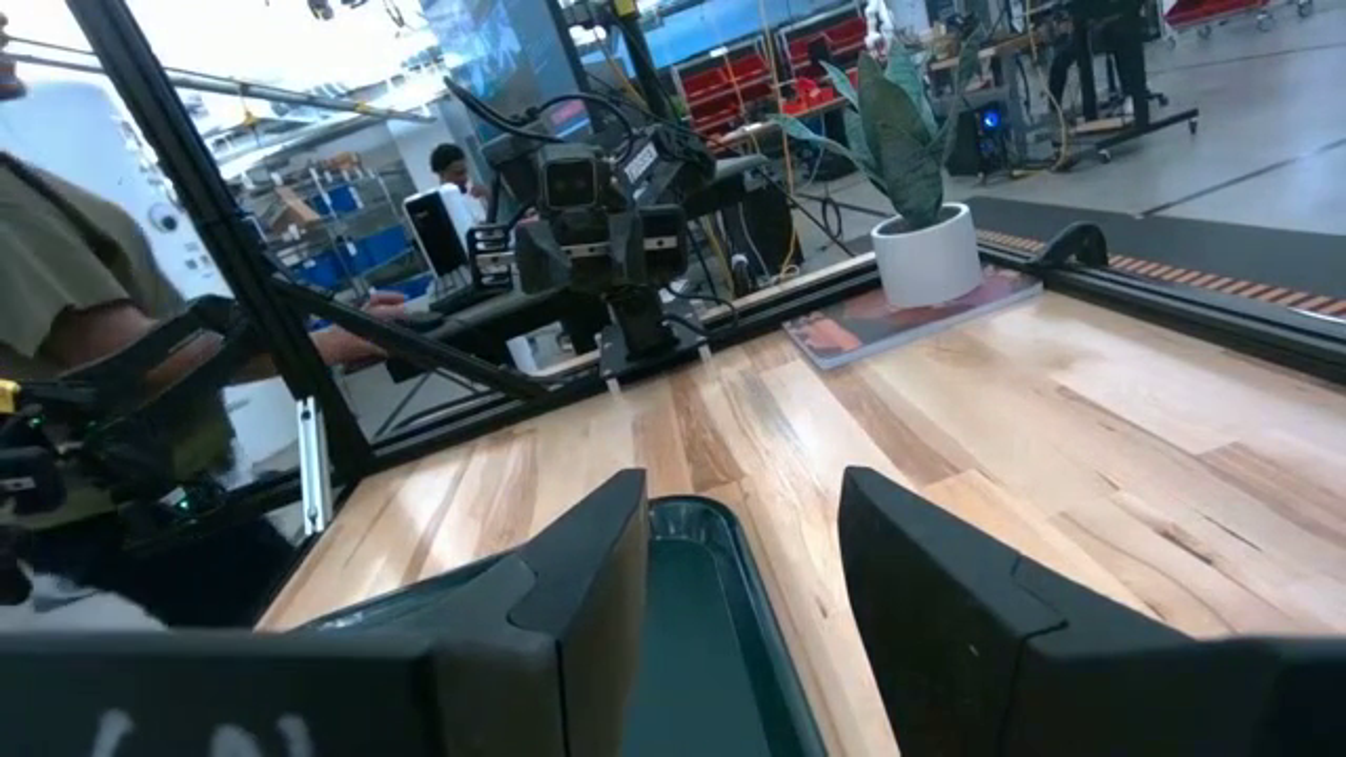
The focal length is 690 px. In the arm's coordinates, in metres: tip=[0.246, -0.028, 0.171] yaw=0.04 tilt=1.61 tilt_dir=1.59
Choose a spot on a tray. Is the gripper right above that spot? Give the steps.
Tray: at (718, 705)
Going straight down, the gripper lands: below the image
Offset right in the image ≈ -0.053 m
Offset up in the image ≈ 0.151 m
Image right, in the arm's axes = (cos(yaw), sin(yaw)) = (cos(0.04), sin(0.04)) = (0.999, 0.040)
Image up, in the arm's axes = (-sin(yaw), cos(yaw)) = (-0.040, 0.999)
Move = offset right × image right + offset up × image up = -0.053 × (0.999, 0.040) + 0.151 × (-0.040, 0.999) = (-0.059, 0.149) m
New position = tip + move = (0.246, -0.028) + (-0.059, 0.149) = (0.187, 0.121) m
Distance to move = √((-0.059)² + 0.149²) = 0.160 m
Lined up (within 0.02 m)? 0.160 ≥ 0.02, so no
